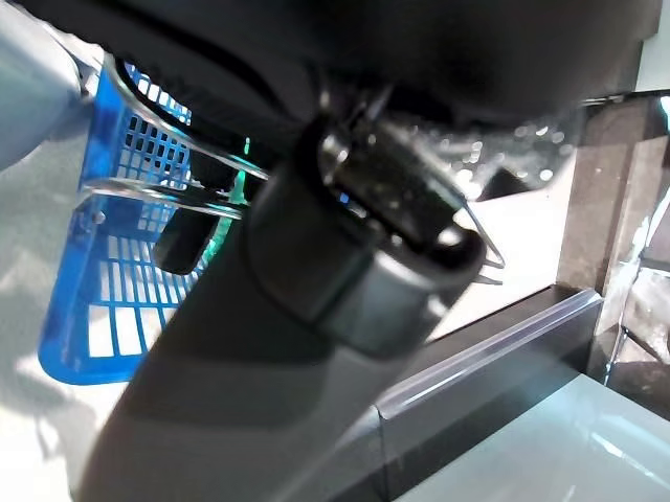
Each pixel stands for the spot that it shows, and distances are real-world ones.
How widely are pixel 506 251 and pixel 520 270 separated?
0.12 metres

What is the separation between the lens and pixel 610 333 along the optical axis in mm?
1091

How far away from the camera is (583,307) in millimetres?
945

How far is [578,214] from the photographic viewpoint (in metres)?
0.99

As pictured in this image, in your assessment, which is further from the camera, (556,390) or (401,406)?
(556,390)

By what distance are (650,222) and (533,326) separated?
1.737 ft

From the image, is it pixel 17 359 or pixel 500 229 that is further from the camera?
pixel 500 229

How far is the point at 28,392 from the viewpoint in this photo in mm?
506

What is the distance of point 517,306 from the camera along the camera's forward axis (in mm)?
1015

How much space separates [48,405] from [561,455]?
1.17 m

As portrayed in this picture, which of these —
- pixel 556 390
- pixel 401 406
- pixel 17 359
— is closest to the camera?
pixel 17 359

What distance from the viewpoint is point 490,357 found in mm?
813

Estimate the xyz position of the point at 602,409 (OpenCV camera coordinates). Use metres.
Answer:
(0.810, 0.426, 0.951)

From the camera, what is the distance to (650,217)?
0.95 meters

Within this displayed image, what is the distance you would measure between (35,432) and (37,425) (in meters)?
0.01

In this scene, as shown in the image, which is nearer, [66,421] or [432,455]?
[66,421]

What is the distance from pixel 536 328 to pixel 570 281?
32.7cm

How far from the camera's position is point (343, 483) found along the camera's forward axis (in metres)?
0.70

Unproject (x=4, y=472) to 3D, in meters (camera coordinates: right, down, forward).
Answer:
(-0.563, 0.346, 0.521)

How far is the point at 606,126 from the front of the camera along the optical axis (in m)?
0.86

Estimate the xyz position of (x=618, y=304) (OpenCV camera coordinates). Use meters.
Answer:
(0.943, 0.120, 1.048)

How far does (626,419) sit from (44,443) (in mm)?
1401

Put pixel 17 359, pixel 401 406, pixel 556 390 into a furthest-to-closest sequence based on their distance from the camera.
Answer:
pixel 556 390, pixel 401 406, pixel 17 359
